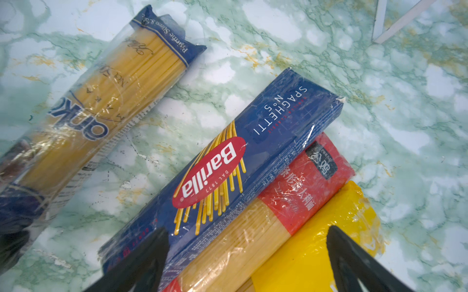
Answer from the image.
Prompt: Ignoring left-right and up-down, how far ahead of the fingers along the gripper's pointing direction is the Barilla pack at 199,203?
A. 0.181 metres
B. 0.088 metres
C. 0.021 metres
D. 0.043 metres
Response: D.

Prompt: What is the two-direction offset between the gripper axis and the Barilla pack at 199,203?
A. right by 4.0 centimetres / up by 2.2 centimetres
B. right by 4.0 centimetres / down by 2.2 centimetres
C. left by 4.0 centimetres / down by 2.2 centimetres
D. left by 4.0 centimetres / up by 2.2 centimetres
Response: C.

